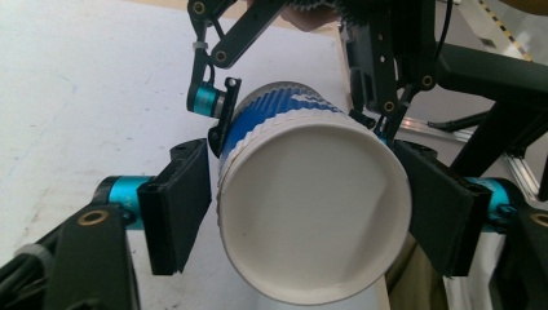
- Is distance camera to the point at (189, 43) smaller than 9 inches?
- no
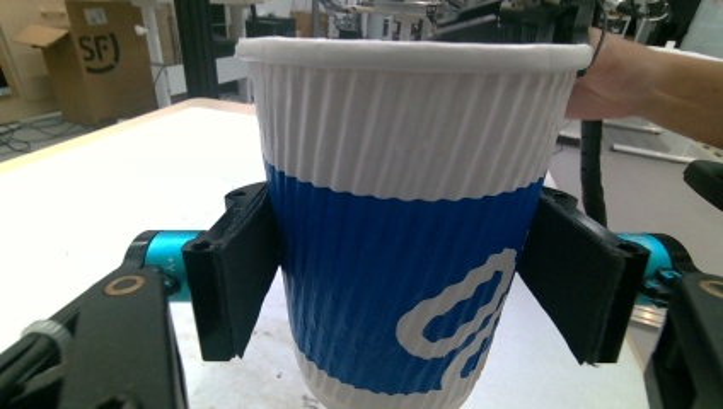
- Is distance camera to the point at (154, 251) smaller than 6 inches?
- yes
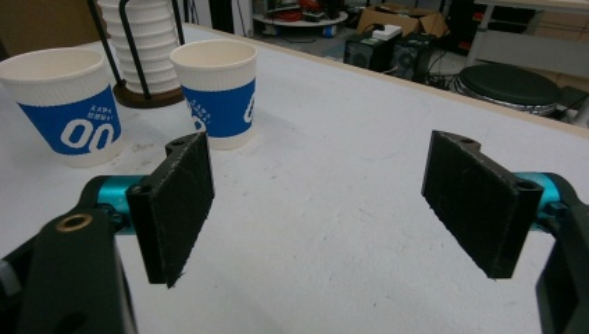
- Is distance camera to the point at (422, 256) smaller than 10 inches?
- yes
